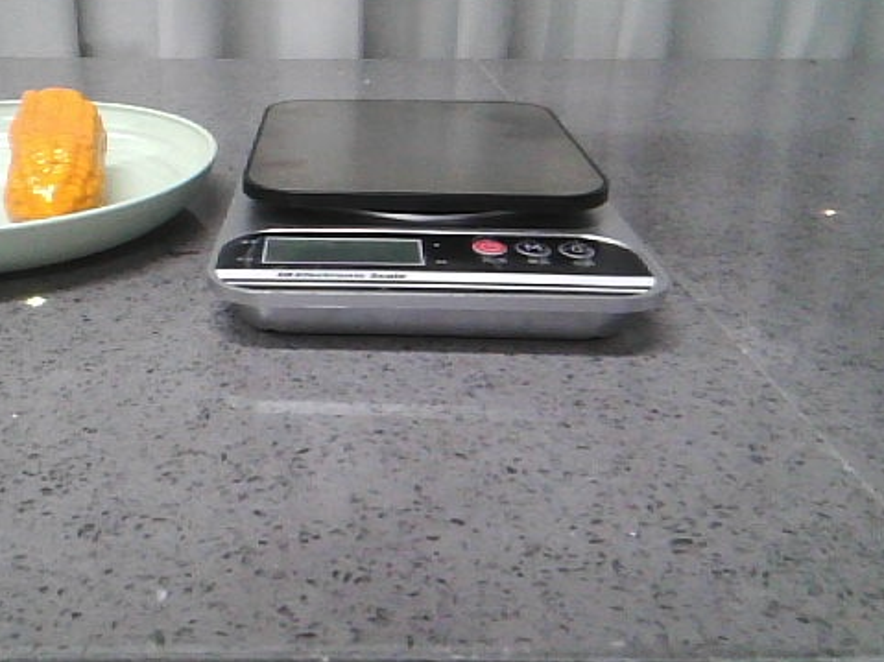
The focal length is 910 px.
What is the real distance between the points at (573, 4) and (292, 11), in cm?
25.0
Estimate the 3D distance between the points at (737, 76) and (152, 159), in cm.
60.5
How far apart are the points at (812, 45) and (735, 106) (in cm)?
9.1
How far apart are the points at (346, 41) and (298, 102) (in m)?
0.069
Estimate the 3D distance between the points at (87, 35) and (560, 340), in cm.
62.4
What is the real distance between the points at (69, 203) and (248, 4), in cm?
54.5
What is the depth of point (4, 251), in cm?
31.0
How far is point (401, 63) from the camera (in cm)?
83.9
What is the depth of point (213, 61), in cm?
77.2
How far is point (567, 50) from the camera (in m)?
0.812
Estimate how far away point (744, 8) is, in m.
0.806
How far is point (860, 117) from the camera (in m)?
0.838
